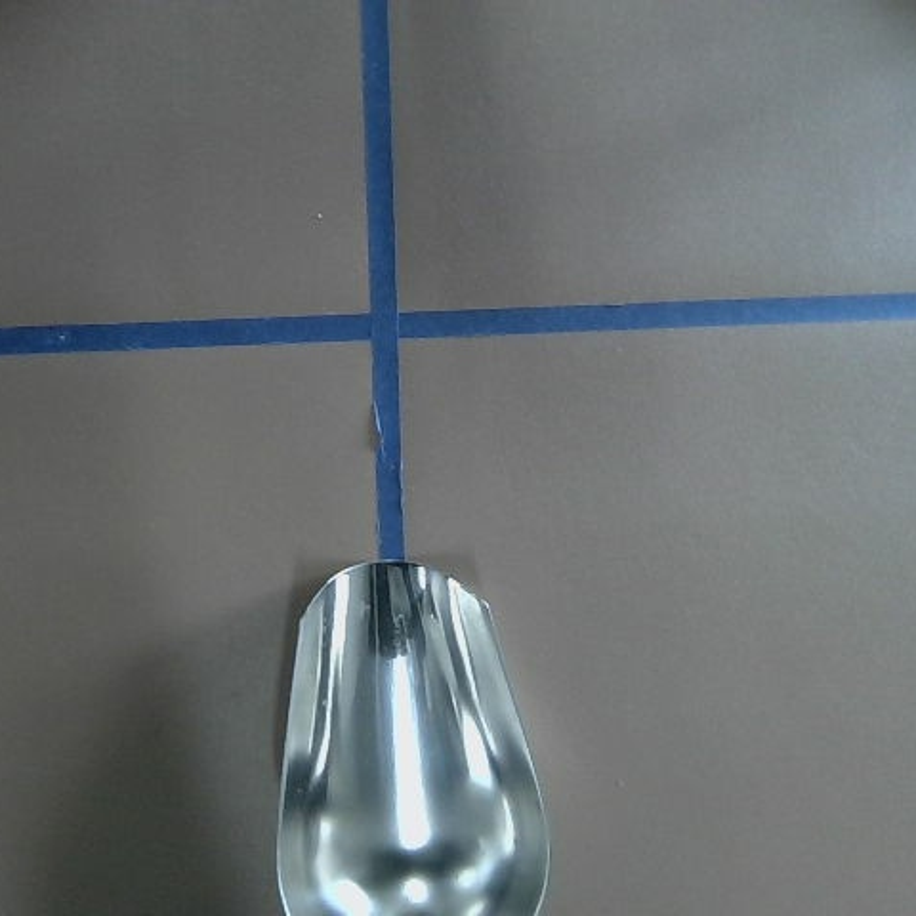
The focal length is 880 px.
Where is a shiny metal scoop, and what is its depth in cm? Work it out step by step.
Pixel: (411, 792)
Edges: (287, 739), (523, 739)
Size in the image = 523 - 287 = 236 px
Physical size ≈ 8.8 cm
Depth = focal length × physical size / size in the image = 880 × 8.8 / 236 = 32.8 cm
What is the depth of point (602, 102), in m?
0.33
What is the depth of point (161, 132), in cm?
32.0
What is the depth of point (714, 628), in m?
0.35
